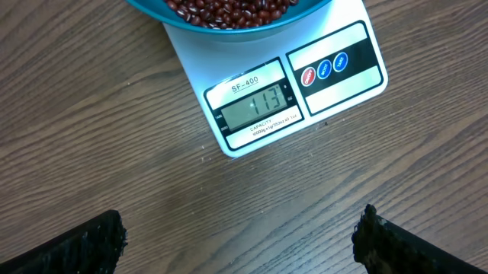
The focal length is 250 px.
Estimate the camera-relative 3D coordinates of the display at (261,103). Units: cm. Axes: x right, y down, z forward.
[1.4, -2.8, 20.5]
